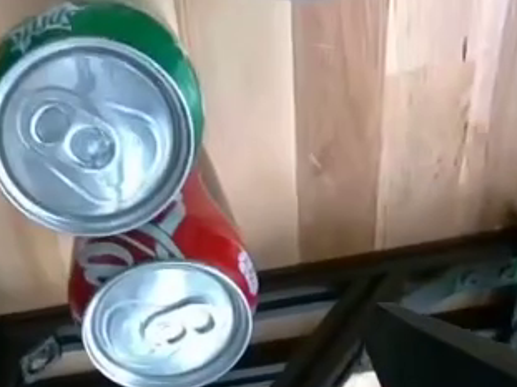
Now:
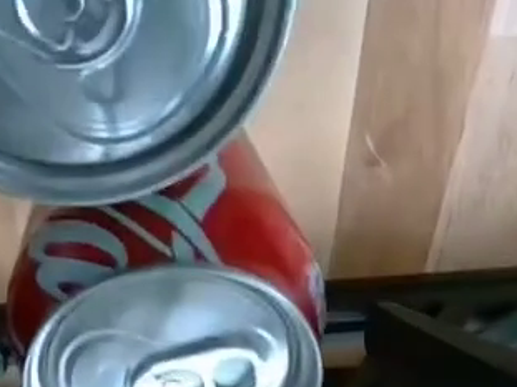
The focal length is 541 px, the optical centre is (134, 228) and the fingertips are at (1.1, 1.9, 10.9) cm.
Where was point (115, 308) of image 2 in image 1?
[130, 288]
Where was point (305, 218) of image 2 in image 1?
[273, 219]
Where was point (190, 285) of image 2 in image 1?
[169, 272]
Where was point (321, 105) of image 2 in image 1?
[271, 137]
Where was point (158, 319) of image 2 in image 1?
[154, 292]
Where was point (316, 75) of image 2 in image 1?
[264, 117]
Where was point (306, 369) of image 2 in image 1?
[243, 314]
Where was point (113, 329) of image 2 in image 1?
[130, 300]
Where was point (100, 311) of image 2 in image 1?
[122, 290]
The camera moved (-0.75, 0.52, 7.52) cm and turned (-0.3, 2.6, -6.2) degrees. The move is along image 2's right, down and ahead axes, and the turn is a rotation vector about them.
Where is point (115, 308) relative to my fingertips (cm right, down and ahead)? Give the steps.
In image 1: (130, 288)
Lens distortion: small, but the shift is too small to rely on once the turn is undone
Depth by eye ≈ 9.5 cm
Right of the camera = (x − centre x) × depth / focal length = (115 − 134) × 9.5 / 541 = -0.3 cm
Down from the camera = (y − centre y) × depth / focal length = (308 − 228) × 9.5 / 541 = 1.4 cm
Offset = (right, down, depth) − fingertips = (-0.3, 1.4, 9.5) − (1.1, 1.9, 10.9) = (-1.4, -0.5, -1.4) cm
Would the fingertips close on that exact spot? yes
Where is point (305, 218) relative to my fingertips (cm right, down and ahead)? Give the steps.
In image 1: (273, 219)
Lens distortion: small
Corrected for the turn = (273, 219) rotated by (0.3, -2.6, 6.2) degrees = (247, 230)
Parallax in x = 247 − 305 = -58 px
Pixels from centre = 247 − 134 = 113 px
Depth = (focal length × move right − pixels from centre × move ahead) / parallax = (541 × (-0.75) − 113 × 7.52) / (-58) = (-405.75 − 849.76) / (-58) = -1255.51 / (-58) = 21.6 cm
Right of the camera = (x − centre x) × depth / focal length = (305 − 134) × 21.6 / 541 = 6.8 cm
Down from the camera = (y − centre y) × depth / focal length = (218 − 228) × 21.6 / 541 = -0.4 cm
Offset = (right, down, depth) − fingertips = (6.8, -0.4, 21.6) − (1.1, 1.9, 10.9) = (5.7, -2.3, 10.7) cm
Would the fingertips close on that exact spot? no
